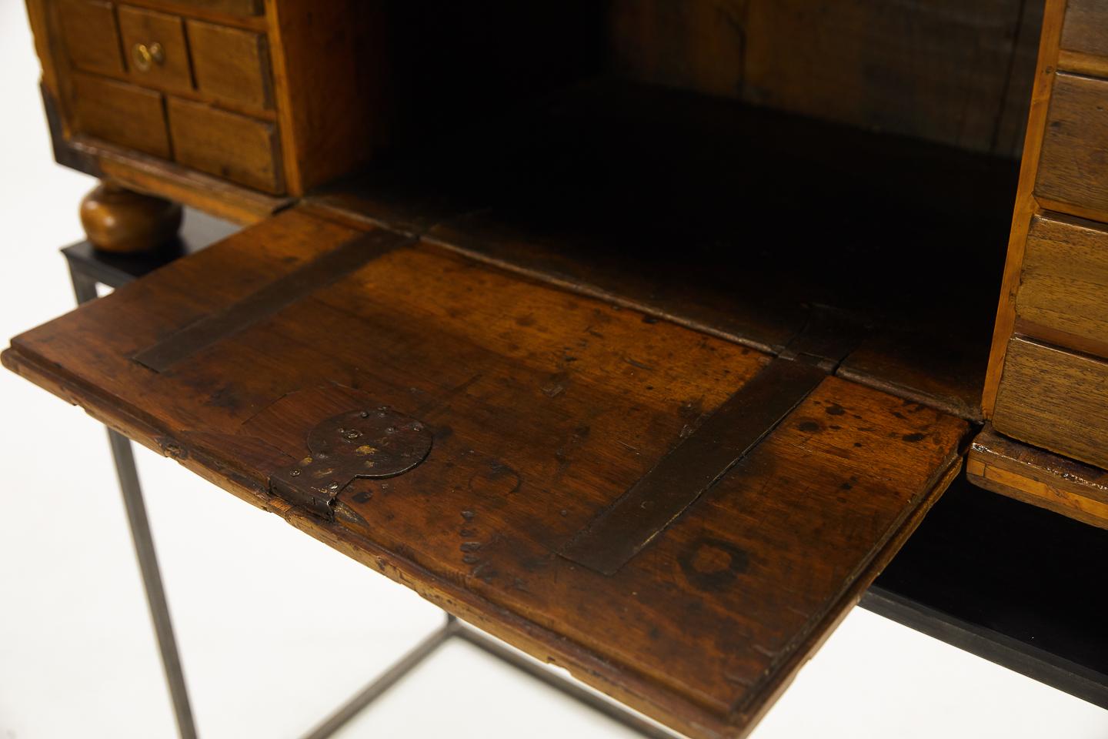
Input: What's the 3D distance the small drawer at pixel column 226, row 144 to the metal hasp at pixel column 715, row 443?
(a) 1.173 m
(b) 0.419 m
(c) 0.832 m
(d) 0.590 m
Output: b
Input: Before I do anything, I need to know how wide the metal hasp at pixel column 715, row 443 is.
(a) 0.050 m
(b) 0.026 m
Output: b
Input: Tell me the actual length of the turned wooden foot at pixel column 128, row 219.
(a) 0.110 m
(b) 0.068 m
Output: b
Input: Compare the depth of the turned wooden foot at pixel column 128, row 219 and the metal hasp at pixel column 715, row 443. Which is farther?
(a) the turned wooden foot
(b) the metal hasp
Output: a
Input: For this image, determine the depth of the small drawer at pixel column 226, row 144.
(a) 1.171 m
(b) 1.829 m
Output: a
